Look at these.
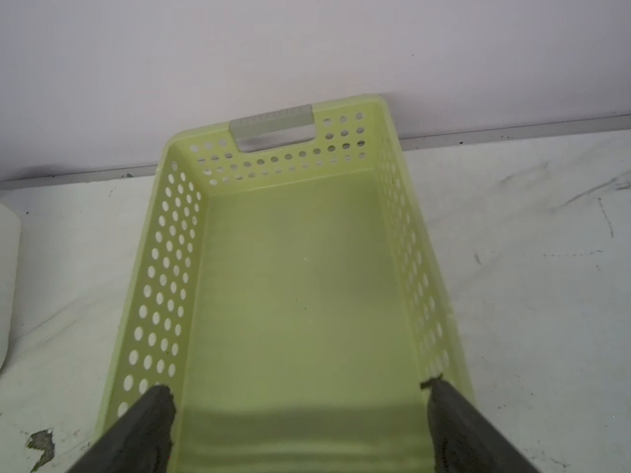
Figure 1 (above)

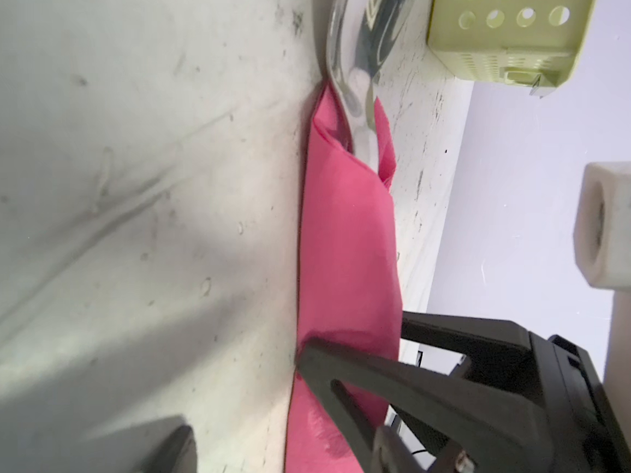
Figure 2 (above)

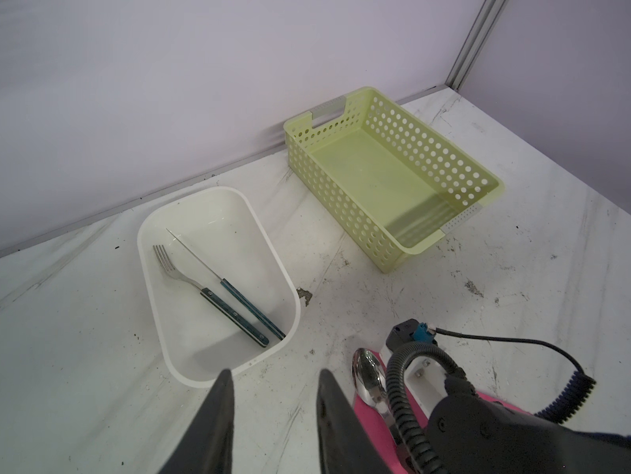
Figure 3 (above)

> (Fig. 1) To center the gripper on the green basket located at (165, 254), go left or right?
Left.
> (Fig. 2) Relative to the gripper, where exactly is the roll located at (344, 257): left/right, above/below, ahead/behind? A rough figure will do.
1 inch right, 1 inch up, 2 inches forward.
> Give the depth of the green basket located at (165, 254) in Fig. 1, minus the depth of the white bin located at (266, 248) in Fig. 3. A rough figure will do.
-4 inches.
